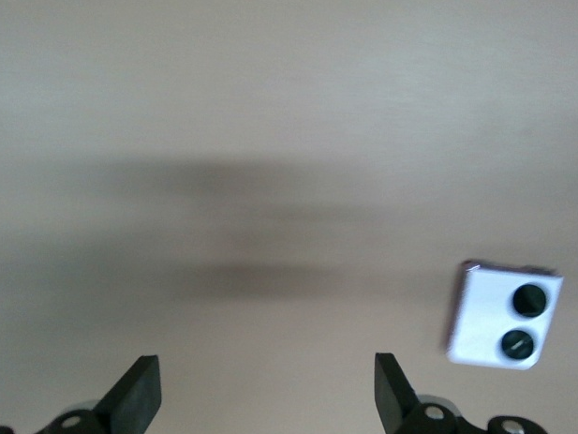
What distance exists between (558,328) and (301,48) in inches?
12.39

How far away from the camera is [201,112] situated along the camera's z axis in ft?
0.907

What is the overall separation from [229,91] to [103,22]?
101mm

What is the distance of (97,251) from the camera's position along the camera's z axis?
0.306 metres

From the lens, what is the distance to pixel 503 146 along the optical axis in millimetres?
273

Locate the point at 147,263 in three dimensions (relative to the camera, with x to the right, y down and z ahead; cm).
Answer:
(-12.0, 4.0, 30.6)

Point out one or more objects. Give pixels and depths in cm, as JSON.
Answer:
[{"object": "lilac phone", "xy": [505, 315], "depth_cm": 29.6}]

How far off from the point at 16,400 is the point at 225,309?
22.8cm

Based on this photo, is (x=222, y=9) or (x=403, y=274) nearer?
(x=222, y=9)

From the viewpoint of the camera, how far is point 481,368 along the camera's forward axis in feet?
1.040

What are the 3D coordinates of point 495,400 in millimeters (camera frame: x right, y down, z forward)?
(188, 168, 324)

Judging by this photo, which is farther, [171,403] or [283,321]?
[171,403]

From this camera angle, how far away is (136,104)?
10.90 inches

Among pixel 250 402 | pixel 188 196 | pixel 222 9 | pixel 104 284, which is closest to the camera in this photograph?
pixel 222 9

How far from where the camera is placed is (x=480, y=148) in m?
0.274

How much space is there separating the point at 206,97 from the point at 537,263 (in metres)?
0.296

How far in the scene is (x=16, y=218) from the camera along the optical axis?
0.991 feet

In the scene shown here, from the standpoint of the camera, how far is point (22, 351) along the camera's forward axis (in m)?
0.331
